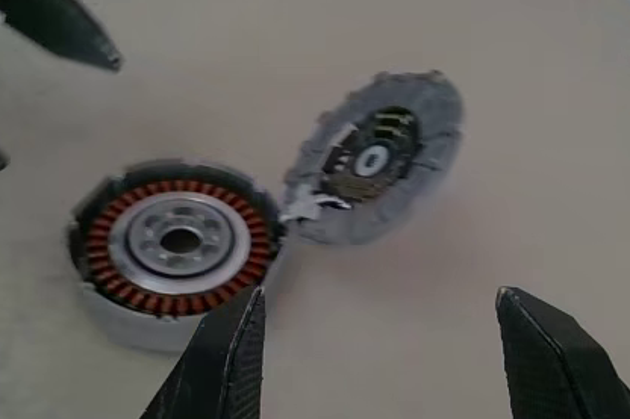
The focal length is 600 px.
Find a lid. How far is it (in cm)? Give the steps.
Pixel: (380, 152)
Endpoints: (301, 235), (446, 78)
Size in pixels = sqrt((446 - 301)**2 + (235 - 78)**2) = 214 px
True size ~ 8.6 cm
Depth = focal length * true size / size in pixels = 600 * 8.6 / 214 = 24.1 cm
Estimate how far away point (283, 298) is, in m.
0.26
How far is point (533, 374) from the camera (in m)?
0.09
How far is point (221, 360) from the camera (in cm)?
7.7
